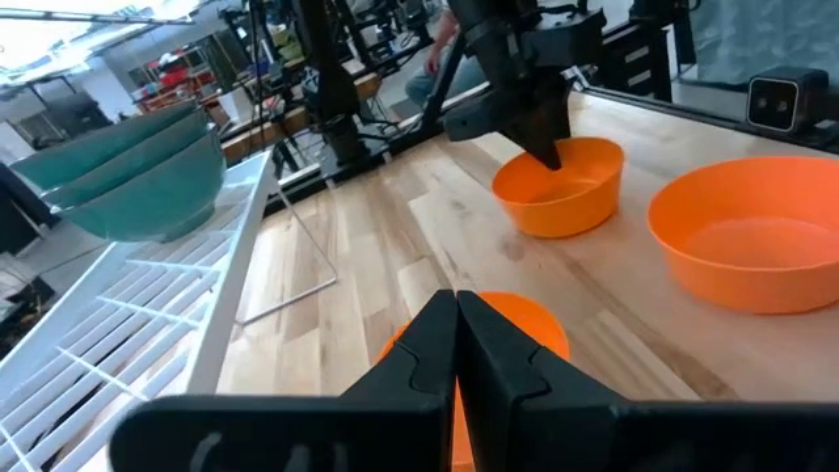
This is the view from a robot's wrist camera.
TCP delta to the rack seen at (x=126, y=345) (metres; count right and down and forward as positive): [-0.148, 0.057, 0.069]
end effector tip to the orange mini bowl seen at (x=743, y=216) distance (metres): 0.304
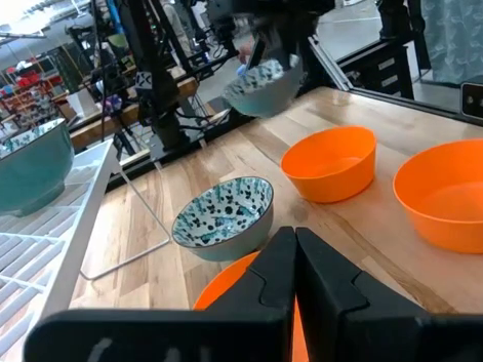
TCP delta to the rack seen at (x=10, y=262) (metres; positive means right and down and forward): [-0.197, 0.076, 0.107]
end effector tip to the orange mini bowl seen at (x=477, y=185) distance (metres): 0.293
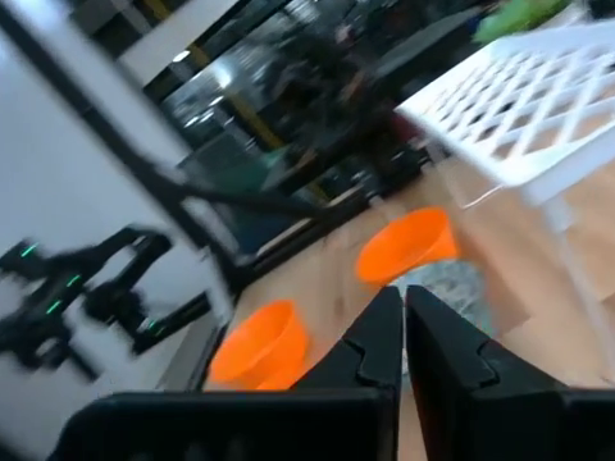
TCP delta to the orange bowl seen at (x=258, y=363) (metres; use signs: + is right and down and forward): [-0.121, 0.219, 0.254]
